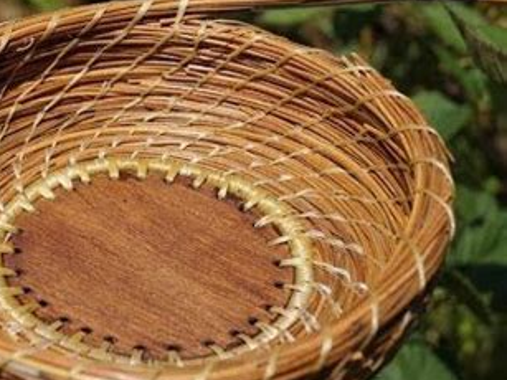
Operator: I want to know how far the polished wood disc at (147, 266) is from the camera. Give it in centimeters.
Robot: 56.4
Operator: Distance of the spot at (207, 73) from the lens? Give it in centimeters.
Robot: 60.2
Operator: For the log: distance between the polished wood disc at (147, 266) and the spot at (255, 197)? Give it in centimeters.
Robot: 4.4
